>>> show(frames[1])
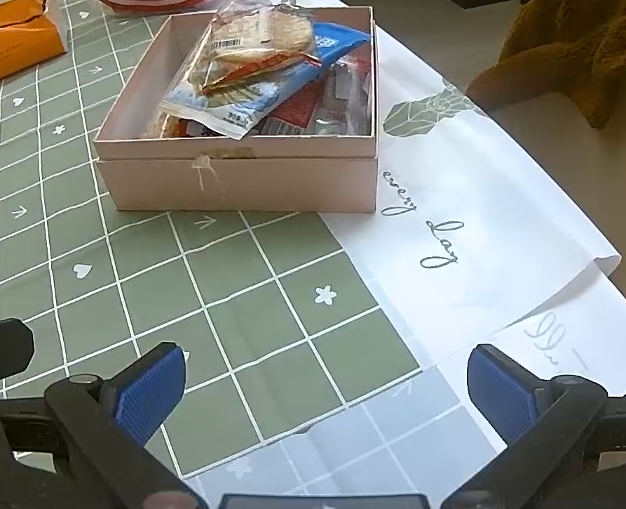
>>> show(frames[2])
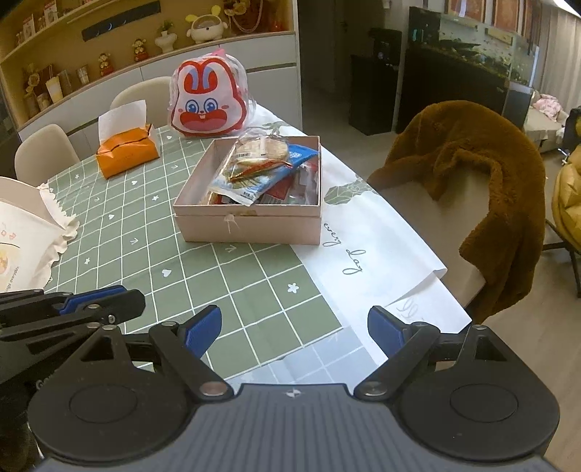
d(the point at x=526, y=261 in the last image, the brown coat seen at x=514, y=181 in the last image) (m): 0.163
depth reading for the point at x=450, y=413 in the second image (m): 0.043
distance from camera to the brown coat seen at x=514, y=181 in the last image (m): 0.399
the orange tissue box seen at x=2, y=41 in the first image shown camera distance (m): 0.515
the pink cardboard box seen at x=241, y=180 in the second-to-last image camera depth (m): 0.350
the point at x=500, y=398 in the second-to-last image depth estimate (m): 0.112
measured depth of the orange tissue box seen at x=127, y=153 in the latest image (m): 0.519
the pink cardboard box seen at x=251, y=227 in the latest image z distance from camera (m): 0.349
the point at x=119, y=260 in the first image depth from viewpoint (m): 0.354
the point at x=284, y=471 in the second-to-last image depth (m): 0.260
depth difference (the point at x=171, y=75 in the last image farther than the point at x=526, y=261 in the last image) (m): 0.669
